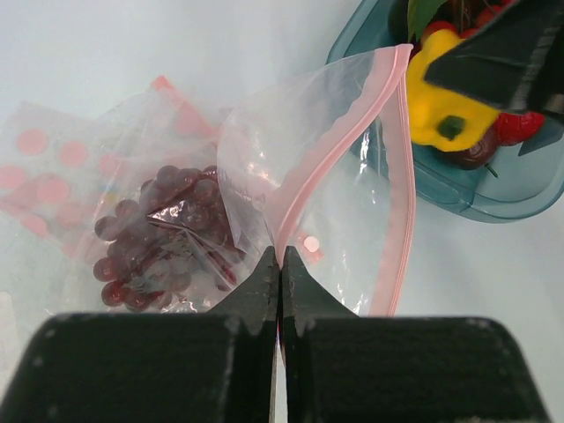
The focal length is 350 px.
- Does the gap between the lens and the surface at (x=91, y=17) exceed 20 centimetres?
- yep
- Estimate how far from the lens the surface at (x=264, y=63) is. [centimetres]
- 38.5 centimetres
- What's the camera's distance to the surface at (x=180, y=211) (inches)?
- 12.2 inches
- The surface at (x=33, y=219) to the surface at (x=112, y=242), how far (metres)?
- 0.076 metres
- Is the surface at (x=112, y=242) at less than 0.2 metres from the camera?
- nope
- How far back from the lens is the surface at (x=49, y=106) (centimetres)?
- 33.6 centimetres
